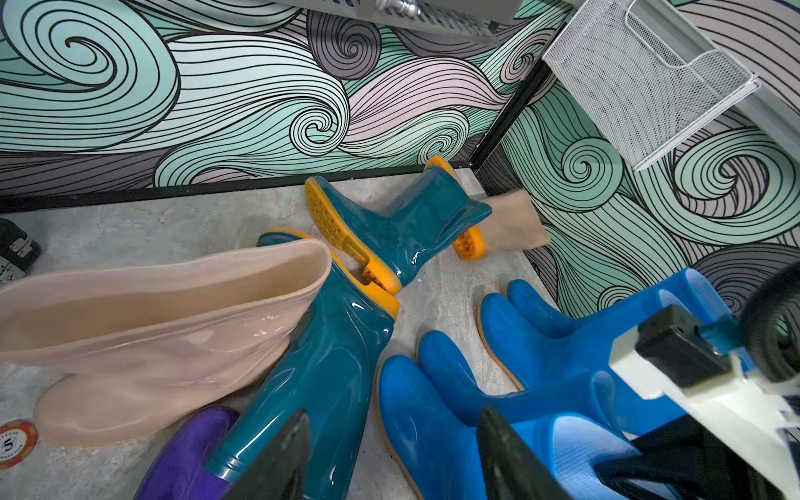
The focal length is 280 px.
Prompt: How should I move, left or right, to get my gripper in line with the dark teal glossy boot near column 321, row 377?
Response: left

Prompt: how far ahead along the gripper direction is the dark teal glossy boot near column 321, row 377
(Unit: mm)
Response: 186

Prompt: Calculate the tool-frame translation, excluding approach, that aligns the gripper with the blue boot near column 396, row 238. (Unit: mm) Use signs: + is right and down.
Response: 2, 110

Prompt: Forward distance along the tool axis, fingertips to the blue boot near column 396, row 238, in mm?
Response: 389

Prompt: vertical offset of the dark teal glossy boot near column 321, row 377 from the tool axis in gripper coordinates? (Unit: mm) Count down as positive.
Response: 198

